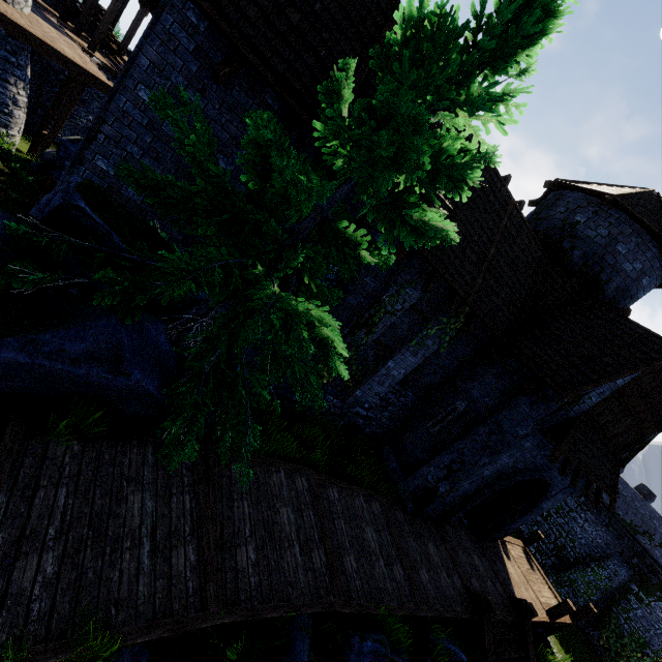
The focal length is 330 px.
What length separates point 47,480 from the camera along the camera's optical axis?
4477mm

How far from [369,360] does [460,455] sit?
4114mm

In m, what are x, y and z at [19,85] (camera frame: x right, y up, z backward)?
(-14.27, 11.24, -15.14)

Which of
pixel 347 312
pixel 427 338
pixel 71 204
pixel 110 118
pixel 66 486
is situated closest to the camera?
pixel 71 204

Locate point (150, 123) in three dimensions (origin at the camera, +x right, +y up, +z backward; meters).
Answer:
(-3.31, 3.81, -6.08)

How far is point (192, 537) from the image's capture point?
17.4ft

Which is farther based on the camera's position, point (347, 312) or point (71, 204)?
point (347, 312)

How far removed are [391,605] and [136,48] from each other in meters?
12.2

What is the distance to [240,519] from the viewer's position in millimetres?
6156

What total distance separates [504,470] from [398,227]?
9.44 metres

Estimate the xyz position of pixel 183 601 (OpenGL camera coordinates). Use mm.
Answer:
(-2053, -3767, -4609)

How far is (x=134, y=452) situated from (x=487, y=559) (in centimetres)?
1316

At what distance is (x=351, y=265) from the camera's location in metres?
5.86

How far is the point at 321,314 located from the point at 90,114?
2586cm

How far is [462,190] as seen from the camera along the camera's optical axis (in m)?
4.80

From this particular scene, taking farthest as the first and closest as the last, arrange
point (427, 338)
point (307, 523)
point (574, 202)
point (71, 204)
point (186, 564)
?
point (574, 202), point (427, 338), point (307, 523), point (186, 564), point (71, 204)

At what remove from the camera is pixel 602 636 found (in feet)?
82.8

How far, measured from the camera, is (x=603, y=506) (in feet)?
93.7

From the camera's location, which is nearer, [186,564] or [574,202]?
[186,564]

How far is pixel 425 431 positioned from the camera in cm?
1193

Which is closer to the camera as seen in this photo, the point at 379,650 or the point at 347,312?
the point at 379,650

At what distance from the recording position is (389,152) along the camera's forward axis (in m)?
3.57

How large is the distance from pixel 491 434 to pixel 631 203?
959 centimetres
